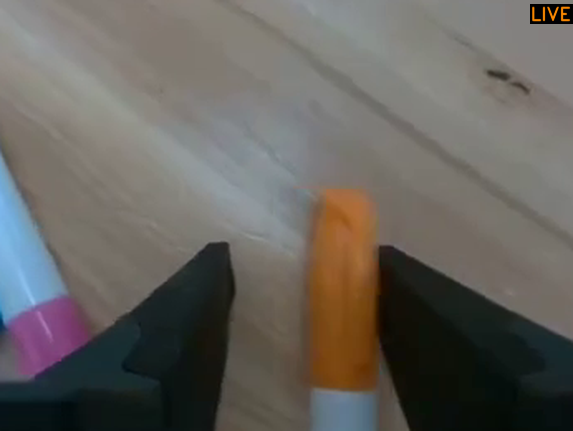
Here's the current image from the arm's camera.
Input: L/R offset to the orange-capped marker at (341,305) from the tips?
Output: Roughly 0.6 centimetres right.
